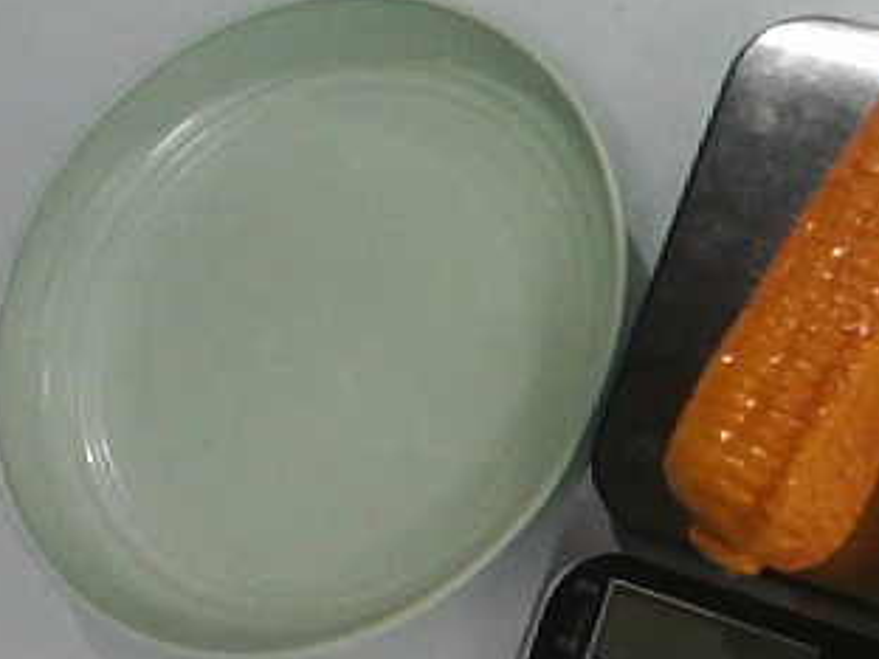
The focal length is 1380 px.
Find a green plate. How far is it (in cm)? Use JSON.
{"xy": [311, 311], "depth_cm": 41.3}
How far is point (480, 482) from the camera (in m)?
0.378
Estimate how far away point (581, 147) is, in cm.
38.3
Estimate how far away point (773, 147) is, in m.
0.352
